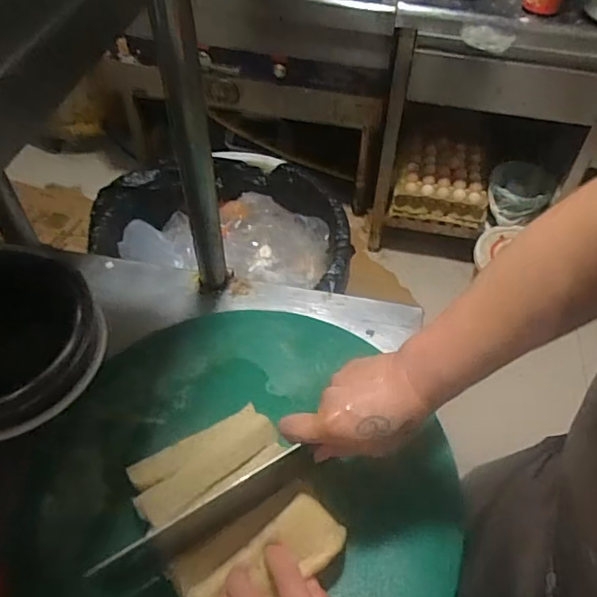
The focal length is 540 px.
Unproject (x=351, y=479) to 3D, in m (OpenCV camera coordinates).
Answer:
(0.053, 0.178, 0.539)

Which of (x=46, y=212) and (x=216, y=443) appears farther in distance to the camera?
(x=46, y=212)

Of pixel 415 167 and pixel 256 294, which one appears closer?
pixel 256 294

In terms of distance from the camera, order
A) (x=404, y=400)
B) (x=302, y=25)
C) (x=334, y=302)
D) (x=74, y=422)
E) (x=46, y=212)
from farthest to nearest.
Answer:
1. (x=46, y=212)
2. (x=302, y=25)
3. (x=334, y=302)
4. (x=74, y=422)
5. (x=404, y=400)

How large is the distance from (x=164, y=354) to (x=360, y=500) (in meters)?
0.269

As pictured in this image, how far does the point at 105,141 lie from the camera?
7.784 feet

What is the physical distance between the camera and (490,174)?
1.796 meters

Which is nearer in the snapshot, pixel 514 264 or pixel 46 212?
pixel 514 264

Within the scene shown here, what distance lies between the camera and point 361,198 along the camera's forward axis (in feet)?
7.173

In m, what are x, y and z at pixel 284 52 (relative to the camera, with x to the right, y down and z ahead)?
(-0.044, -0.777, 1.691)

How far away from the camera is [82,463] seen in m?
0.546

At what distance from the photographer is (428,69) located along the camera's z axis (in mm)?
1359

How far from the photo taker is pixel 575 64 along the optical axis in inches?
51.01

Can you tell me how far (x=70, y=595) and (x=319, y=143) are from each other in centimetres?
174.7

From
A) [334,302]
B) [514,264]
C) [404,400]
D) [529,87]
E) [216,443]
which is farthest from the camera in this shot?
[529,87]

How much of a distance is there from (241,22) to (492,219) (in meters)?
1.003

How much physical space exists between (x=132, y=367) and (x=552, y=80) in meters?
1.275

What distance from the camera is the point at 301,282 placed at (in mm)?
1027

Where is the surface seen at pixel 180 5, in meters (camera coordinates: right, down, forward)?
(-0.105, -0.261, 0.482)

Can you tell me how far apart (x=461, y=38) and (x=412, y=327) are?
94.7 cm

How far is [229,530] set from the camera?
46.9cm

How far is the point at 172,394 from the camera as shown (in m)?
0.596

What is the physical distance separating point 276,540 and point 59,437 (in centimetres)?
26.1
